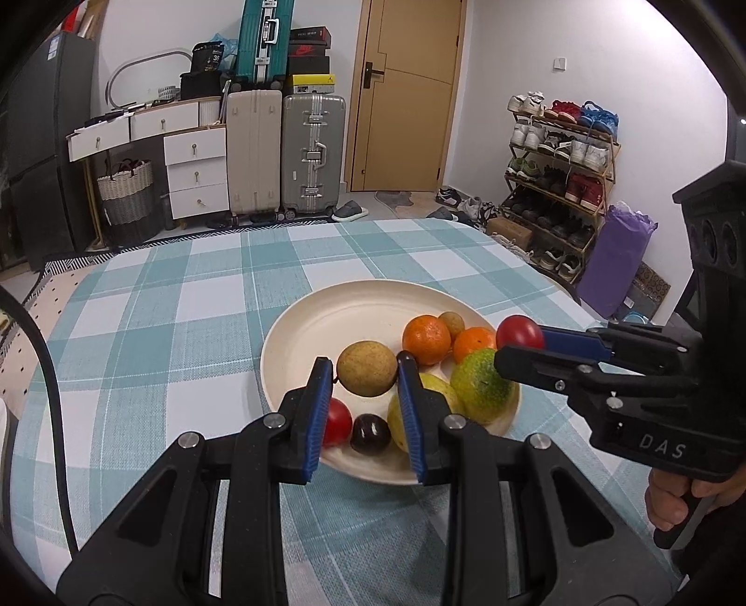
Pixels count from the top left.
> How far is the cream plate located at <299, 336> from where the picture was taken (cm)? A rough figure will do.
Around 23 cm.
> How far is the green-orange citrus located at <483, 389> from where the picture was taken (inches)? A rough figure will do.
Around 6 in.
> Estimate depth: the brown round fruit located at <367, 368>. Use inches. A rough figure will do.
Around 4 in.
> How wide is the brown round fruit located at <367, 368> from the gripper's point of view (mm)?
Around 25 mm.
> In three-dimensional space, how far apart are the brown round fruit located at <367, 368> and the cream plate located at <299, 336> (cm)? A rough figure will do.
Around 13 cm.
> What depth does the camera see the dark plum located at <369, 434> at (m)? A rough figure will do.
Around 0.15 m.
